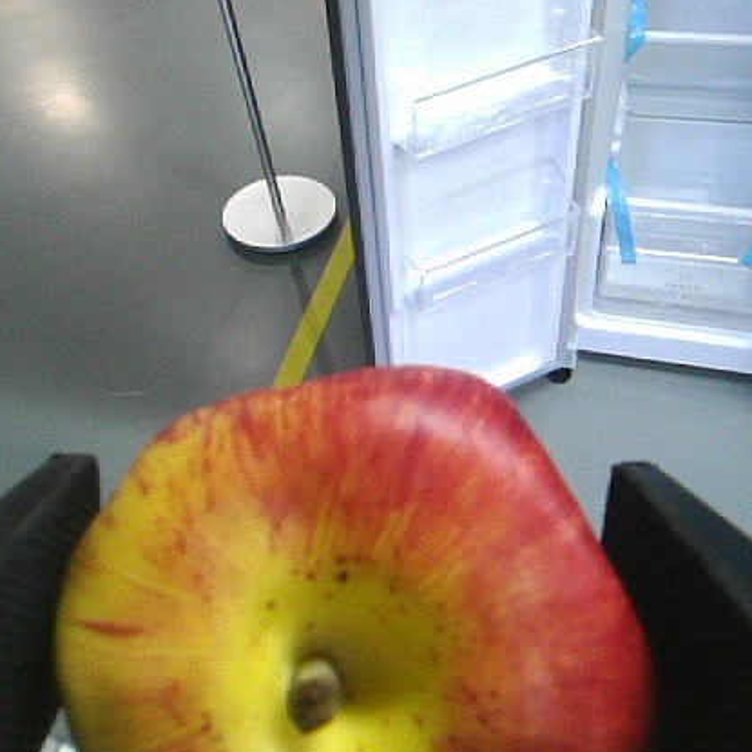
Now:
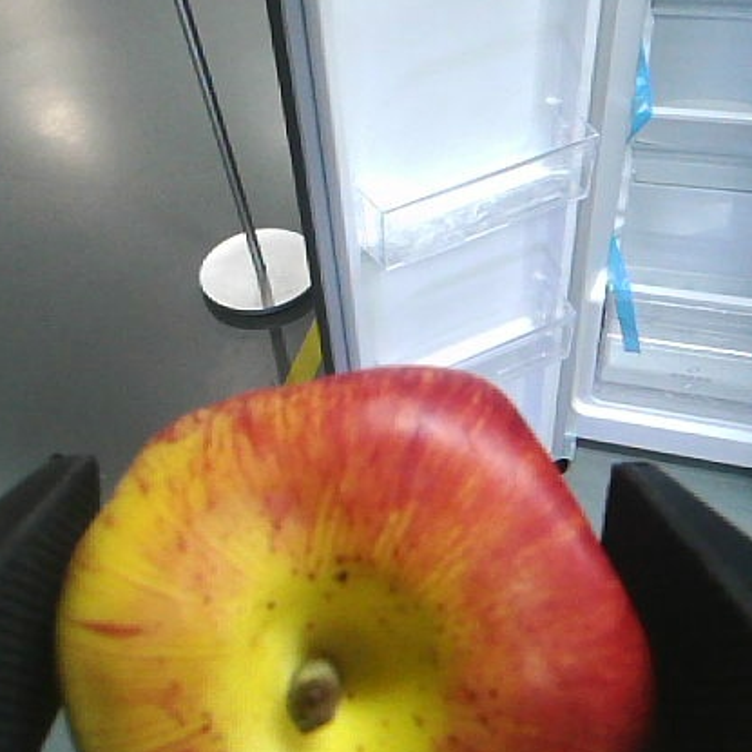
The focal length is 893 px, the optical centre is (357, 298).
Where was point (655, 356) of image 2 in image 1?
[649, 266]
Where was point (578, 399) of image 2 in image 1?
[579, 312]
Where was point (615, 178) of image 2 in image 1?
[613, 100]
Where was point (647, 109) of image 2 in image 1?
[641, 34]
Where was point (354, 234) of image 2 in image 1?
[387, 128]
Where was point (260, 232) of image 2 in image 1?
[279, 178]
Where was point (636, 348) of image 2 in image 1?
[632, 260]
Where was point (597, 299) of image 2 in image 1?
[596, 214]
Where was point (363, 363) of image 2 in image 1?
[392, 252]
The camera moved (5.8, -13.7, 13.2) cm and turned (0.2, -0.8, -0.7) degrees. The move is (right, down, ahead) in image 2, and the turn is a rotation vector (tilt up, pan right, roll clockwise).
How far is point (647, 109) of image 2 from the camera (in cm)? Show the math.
Same point in image 1: (641, 34)
Lens distortion: small
With the camera's turn undone = (641, 34) rotated by (-0.2, 0.8, 0.7) degrees = (658, 40)
Parallax in y = 40 - 109 = -69 px
Pixels from centre = 40 - 298 = -258 px
Depth = (focal length · move down - pixels from centre · move ahead) / parallax = (893 · (-13.7) - (-258) · 13.2) / (-69) = (-12234.1 - (-3405.6)) / (-69) = -8828.5 / (-69) = 127.9 cm
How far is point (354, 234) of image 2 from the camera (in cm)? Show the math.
Same point in image 1: (387, 128)
Lens distortion: small
With the camera's turn undone = (387, 128) rotated by (-0.2, 0.8, 0.7) degrees = (402, 132)
Parallax in y = 132 - 234 = -102 px
Pixels from centre = 132 - 298 = -166 px
Depth = (focal length · move down - pixels from centre · move ahead) / parallax = (893 · (-13.7) - (-166) · 13.2) / (-102) = (-12234.1 - (-2191.2)) / (-102) = -10042.9 / (-102) = 98.5 cm
